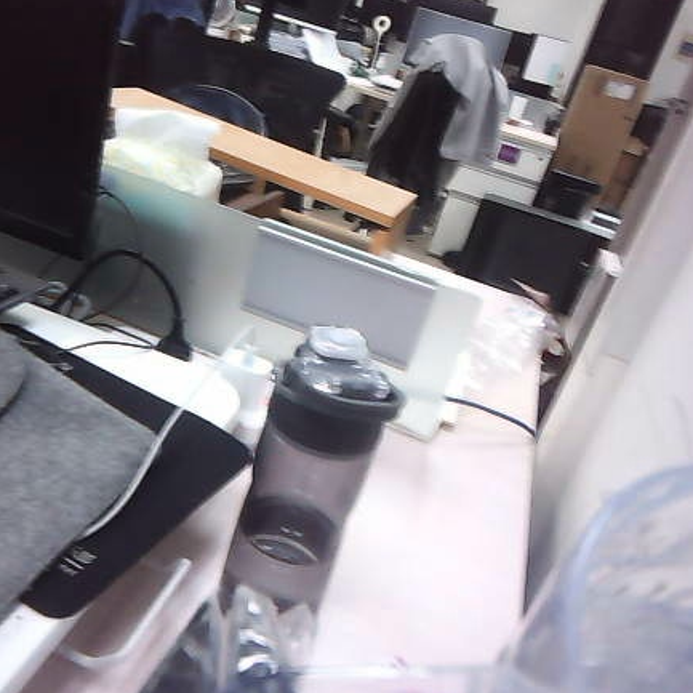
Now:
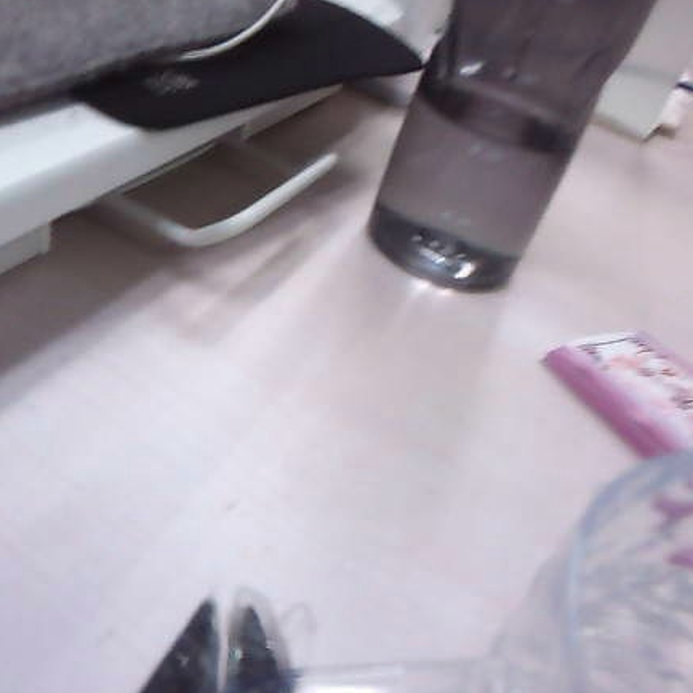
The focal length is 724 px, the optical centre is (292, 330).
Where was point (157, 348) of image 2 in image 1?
out of view
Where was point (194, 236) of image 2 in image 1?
[96, 663]
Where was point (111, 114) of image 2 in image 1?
[43, 613]
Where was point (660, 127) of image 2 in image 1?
[442, 423]
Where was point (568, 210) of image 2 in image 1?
[364, 534]
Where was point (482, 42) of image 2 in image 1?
[270, 509]
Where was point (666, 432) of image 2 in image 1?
out of view
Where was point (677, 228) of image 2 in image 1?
[443, 533]
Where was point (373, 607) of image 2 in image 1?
out of view
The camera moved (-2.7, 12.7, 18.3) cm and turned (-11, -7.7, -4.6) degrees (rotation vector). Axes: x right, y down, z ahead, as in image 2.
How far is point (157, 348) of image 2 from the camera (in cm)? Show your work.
Same point in image 1: out of view, so can't triangulate
Estimated depth ≈ 23.8 cm
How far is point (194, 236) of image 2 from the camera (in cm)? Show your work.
Same point in image 1: (96, 663)
Lens distortion: small
With the camera's turn undone = (96, 663) rotated by (11, 7.7, 4.6) degrees = (188, 489)
Disparity in y = 489 - 236 = 253 px
Pixels from centre = 489 - 330 = 159 px
Depth = (focal length · move down - pixels from centre · move ahead) / disparity = (724 · 12.7 - 159 · 18.3) / 253 = (9194.8 - 2909.7) / 253 = 6285.1 / 253 = 24.8 cm
